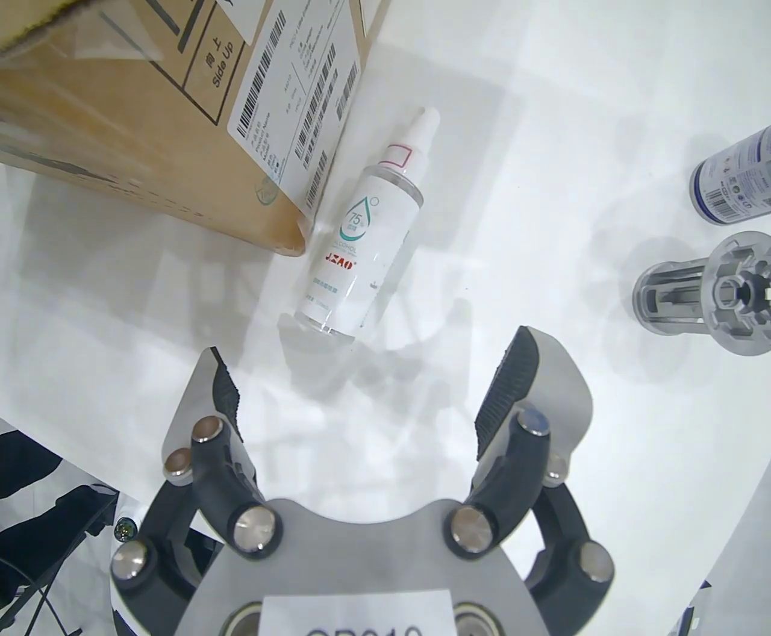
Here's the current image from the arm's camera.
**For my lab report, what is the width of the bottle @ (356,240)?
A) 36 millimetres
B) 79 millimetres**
A

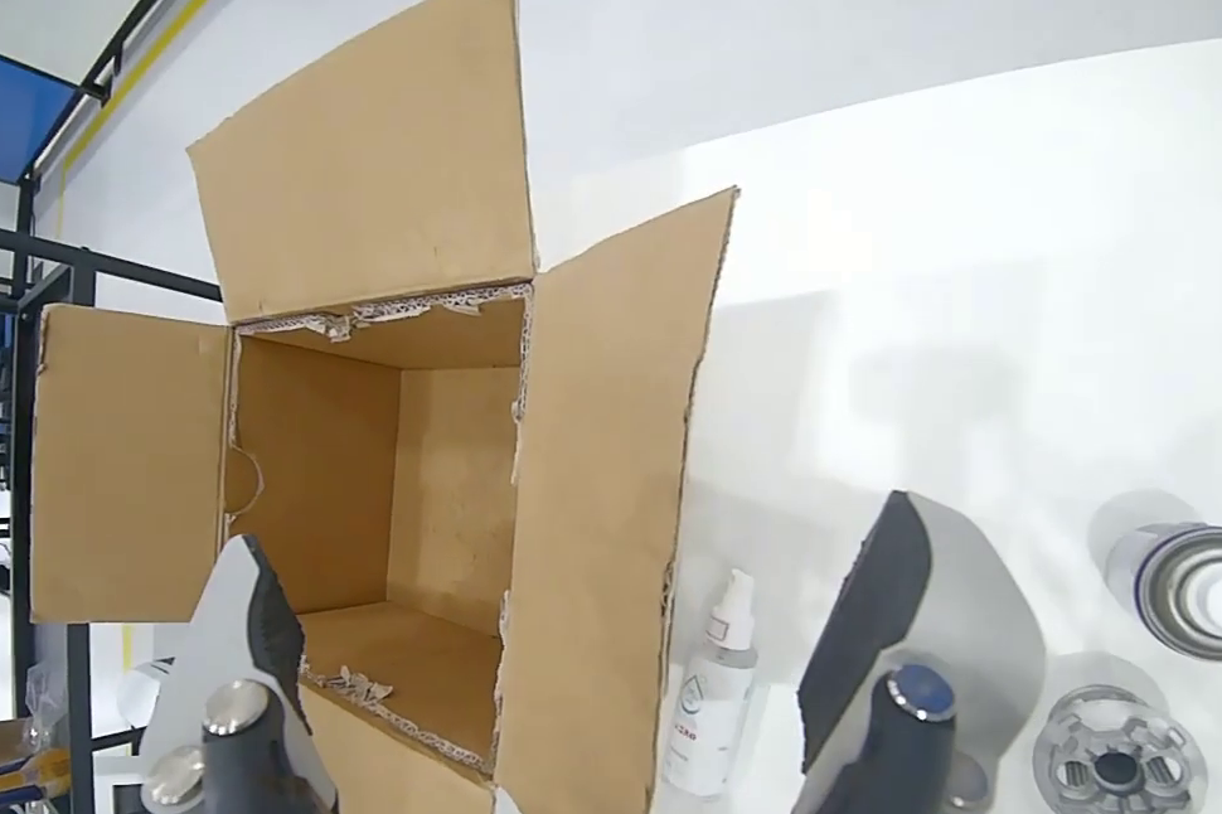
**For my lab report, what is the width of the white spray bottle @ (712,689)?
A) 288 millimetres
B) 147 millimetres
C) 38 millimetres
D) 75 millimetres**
C

